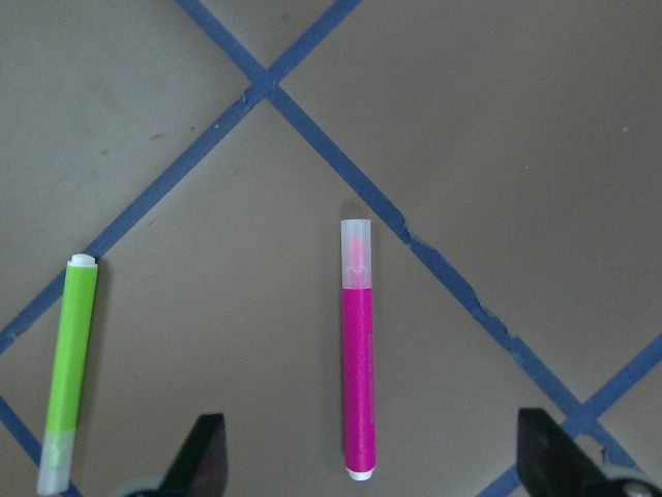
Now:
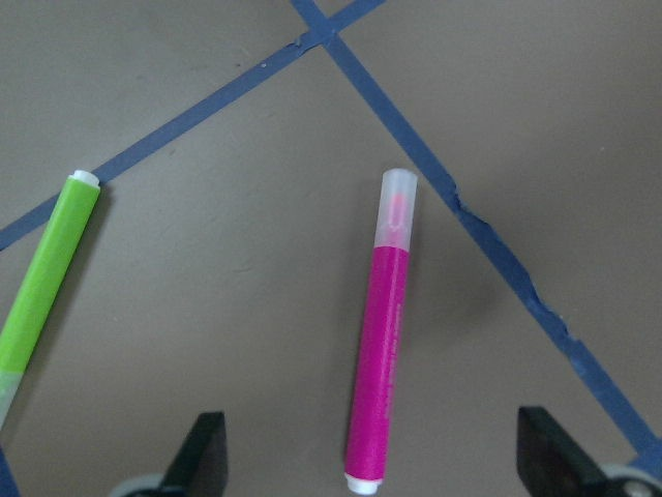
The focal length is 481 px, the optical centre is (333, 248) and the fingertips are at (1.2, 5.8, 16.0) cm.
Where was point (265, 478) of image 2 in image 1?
[283, 476]
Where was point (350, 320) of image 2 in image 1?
[330, 347]
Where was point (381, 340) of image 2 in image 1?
[359, 365]
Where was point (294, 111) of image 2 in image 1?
[253, 167]
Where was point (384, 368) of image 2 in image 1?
[365, 387]
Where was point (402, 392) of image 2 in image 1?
[382, 398]
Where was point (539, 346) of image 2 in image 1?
[486, 346]
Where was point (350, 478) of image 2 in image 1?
[350, 471]
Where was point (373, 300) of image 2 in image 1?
[348, 334]
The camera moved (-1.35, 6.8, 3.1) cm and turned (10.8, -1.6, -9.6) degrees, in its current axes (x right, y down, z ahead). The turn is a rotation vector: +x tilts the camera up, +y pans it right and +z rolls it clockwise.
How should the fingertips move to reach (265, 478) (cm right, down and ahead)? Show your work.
Same point in image 1: (283, 476)
Lens distortion: small
With the camera's turn undone = (283, 476) rotated by (-10.8, 1.6, 9.6) degrees = (242, 585)
Shift in y = 585 - 478 = 107 px
Pixels from centre = 585 - 248 = 337 px
Depth = (focal length × move down - pixels from centre × move ahead) / shift = (481 × 6.8 - 337 × 3.1) / 107 = (3270.8 - 1044.7) / 107 = 2226.1 / 107 = 20.8 cm
Right of the camera = (x - centre x) × depth / focal length = (265 - 333) × 20.8 / 481 = -2.9 cm
Down from the camera = (y - centre y) × depth / focal length = (478 - 248) × 20.8 / 481 = 9.9 cm
Offset = (right, down, depth) - fingertips = (-2.9, 9.9, 20.8) - (1.2, 5.8, 16.0) = (-4.1, 4.1, 4.8) cm
Is that point where the fingertips would close? no
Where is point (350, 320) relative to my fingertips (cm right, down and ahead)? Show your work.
Same point in image 1: (330, 347)
Lens distortion: small
With the camera's turn undone = (330, 347) rotated by (-10.8, 1.6, 9.6) degrees = (318, 445)
Shift in y = 445 - 320 = 125 px
Pixels from centre = 445 - 248 = 197 px
Depth = (focal length × move down - pixels from centre × move ahead) / shift = (481 × 6.8 - 197 × 3.1) / 125 = (3270.8 - 610.7) / 125 = 2660.1 / 125 = 21.3 cm
Right of the camera = (x - centre x) × depth / focal length = (350 - 333) × 21.3 / 481 = 0.8 cm
Down from the camera = (y - centre y) × depth / focal length = (320 - 248) × 21.3 / 481 = 3.2 cm
Offset = (right, down, depth) - fingertips = (0.8, 3.2, 21.3) - (1.2, 5.8, 16.0) = (-0.4, -2.6, 5.3) cm
Is that point where the fingertips would close? no
